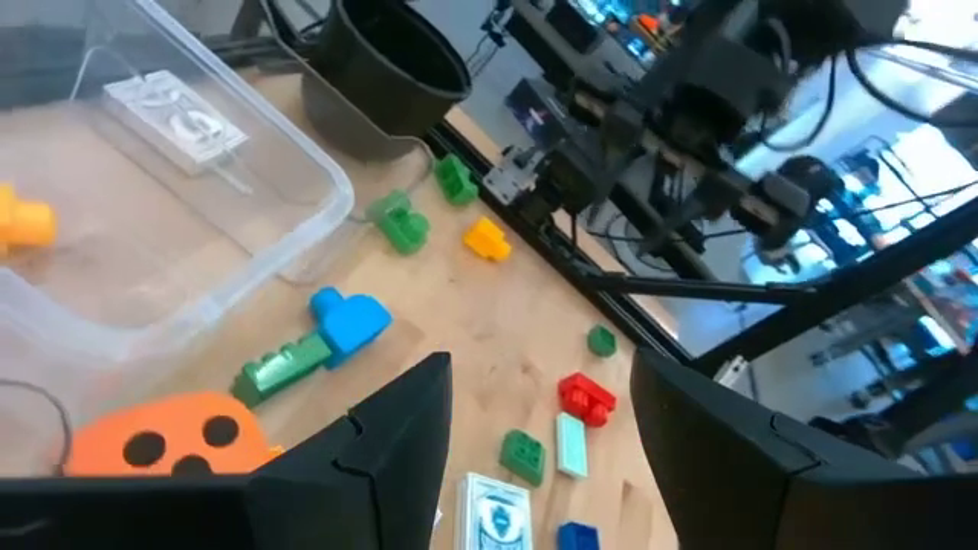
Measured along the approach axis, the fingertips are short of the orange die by 3.8 in.
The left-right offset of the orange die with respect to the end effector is 6.4 in to the left.
